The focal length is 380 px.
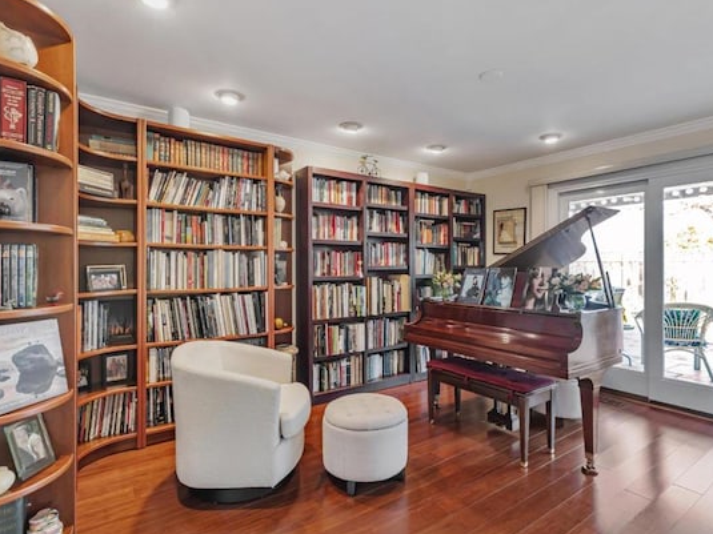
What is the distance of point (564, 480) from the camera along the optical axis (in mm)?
2198

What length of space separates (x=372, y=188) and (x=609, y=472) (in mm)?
3098

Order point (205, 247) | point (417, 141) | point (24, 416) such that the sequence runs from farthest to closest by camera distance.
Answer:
1. point (417, 141)
2. point (205, 247)
3. point (24, 416)

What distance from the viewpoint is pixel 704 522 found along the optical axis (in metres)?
1.78

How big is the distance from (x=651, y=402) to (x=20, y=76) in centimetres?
491

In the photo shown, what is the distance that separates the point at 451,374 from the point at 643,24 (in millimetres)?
2427

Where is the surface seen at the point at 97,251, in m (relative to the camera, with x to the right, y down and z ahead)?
(-1.85, -0.11, 2.84)

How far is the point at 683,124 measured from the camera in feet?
10.2

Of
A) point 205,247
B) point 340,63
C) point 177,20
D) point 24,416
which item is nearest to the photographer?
point 24,416

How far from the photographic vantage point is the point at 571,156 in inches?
157

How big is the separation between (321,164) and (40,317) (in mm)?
2832

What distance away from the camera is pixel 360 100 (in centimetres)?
285

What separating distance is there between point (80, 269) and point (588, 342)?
133 inches

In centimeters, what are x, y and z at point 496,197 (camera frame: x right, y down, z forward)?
(181, -89, 479)

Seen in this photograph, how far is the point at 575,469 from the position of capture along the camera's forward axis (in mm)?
2306

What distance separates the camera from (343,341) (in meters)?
3.78

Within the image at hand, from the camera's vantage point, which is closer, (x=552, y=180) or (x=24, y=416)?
(x=24, y=416)

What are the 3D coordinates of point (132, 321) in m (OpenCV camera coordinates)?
(-1.63, 0.40, 2.88)

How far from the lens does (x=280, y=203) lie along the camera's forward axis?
3.39 meters

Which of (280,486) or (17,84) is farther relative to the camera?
(280,486)

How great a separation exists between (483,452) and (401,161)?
10.7 feet

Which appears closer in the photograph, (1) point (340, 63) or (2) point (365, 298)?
(1) point (340, 63)

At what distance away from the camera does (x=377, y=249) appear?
13.4ft
